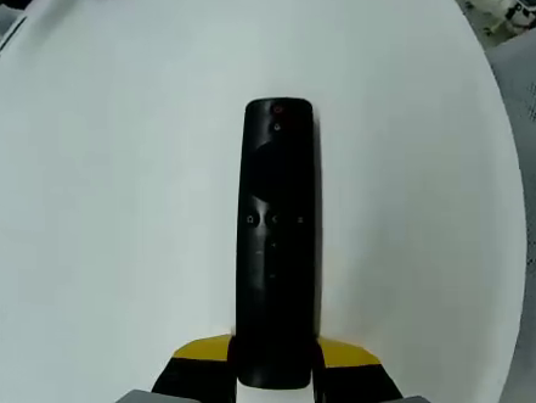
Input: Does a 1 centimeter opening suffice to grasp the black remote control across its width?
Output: no
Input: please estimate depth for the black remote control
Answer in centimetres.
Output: ~10.0 centimeters
